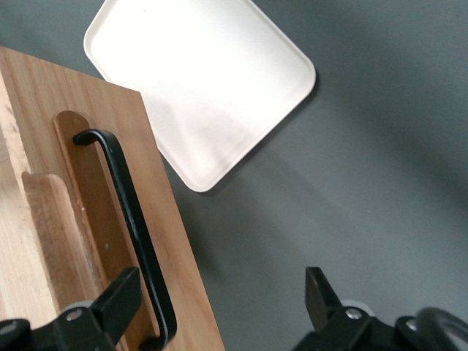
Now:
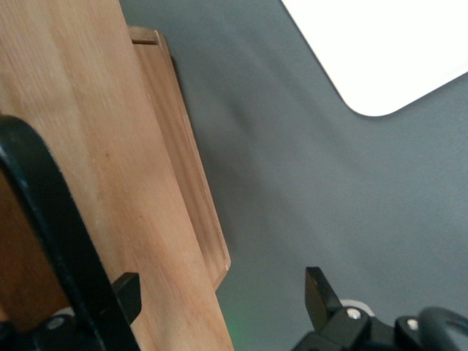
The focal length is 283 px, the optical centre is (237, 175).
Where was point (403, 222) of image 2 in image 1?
[240, 261]
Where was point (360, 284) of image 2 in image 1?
[229, 317]
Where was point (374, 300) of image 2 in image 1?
[241, 329]
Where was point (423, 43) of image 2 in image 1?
[218, 149]
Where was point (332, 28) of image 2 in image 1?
[174, 145]
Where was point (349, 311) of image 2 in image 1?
on the gripper
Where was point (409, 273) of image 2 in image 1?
[255, 300]
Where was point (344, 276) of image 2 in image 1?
[218, 312]
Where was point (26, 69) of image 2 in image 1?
out of view
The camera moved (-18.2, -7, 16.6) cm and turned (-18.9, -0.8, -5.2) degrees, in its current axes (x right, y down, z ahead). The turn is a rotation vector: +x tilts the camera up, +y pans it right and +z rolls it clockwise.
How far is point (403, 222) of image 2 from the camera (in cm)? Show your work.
In image 1: (240, 261)
Lens distortion: small
Without the rotation = (240, 261) rotated by (18.9, 0.8, 5.2) degrees = (240, 165)
Parallax in x = 240 - 403 = -163 px
Pixels from centre = 240 - 237 = 3 px
Depth = (focal length · move right - pixels from centre · move ahead) / parallax = (283 · (-18.2) - 3 · 16.6) / (-163) = (-5150.6 - 49.8) / (-163) = -5200.4 / (-163) = 31.9 cm
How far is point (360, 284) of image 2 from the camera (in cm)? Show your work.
In image 1: (229, 317)
Lens distortion: small
Without the rotation = (229, 317) rotated by (18.9, 0.8, 5.2) degrees = (226, 213)
Parallax in x = 226 - 360 = -134 px
Pixels from centre = 226 - 237 = -11 px
Depth = (focal length · move right - pixels from centre · move ahead) / parallax = (283 · (-18.2) - (-11) · 16.6) / (-134) = (-5150.6 - (-182.6)) / (-134) = -4968 / (-134) = 37.1 cm
